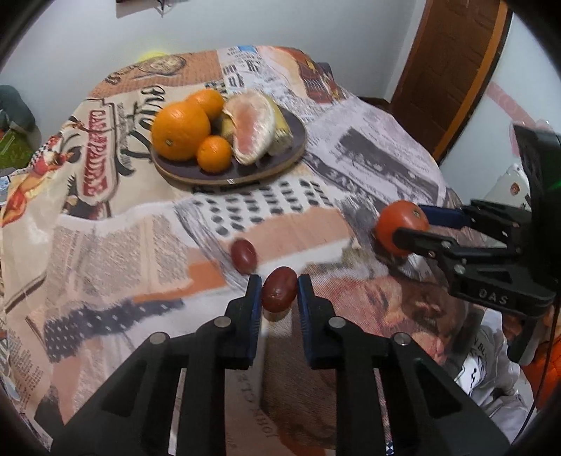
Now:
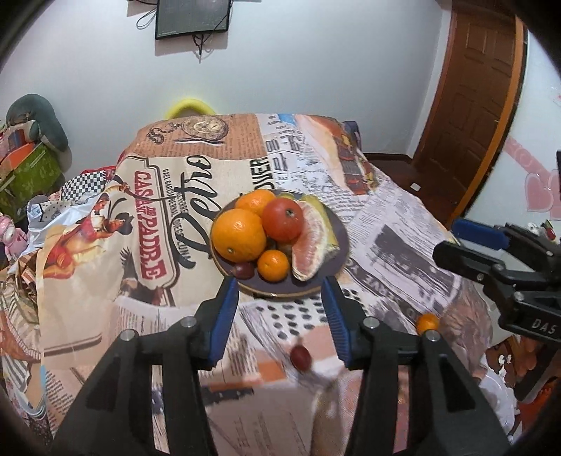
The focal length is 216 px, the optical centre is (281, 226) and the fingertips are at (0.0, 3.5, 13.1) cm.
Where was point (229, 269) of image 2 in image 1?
[170, 168]
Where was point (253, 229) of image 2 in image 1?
[190, 114]
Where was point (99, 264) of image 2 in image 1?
[47, 194]
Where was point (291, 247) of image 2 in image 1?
[233, 130]
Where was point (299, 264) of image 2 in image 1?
[242, 145]
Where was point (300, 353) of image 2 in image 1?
[243, 249]
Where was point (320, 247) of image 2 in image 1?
[266, 125]
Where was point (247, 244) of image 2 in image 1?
[184, 129]
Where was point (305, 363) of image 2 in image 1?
[249, 263]
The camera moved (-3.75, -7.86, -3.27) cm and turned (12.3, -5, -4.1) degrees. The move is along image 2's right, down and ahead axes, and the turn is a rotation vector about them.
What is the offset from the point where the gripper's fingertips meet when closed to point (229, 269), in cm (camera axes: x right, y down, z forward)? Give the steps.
In image 1: (170, 168)
Lens distortion: too large to triangulate
Estimated depth ≈ 25.1 cm
Right of the camera ≈ -6.2 cm
Down from the camera ≈ 5.2 cm
Offset = (right, down, depth) − fingertips = (-6.2, 5.2, 25.1) − (0.0, 3.5, 13.1) = (-6.2, 1.7, 12.0) cm
If I closed now, would that point be between the fingertips? no
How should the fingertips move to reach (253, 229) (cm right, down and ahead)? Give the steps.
In image 1: (190, 114)
Lens distortion: too large to triangulate
Estimated depth ≈ 24.0 cm
Right of the camera = (x − centre x) × depth ÷ focal length = (253 − 281) × 24.0 ÷ 216 = -3.1 cm
Down from the camera = (y − centre y) × depth ÷ focal length = (229 − 226) × 24.0 ÷ 216 = 0.3 cm
Offset = (right, down, depth) − fingertips = (-3.1, 0.3, 24.0) − (0.0, 3.5, 13.1) = (-3.1, -3.2, 10.9) cm
If I closed now, would that point be between the fingertips? no
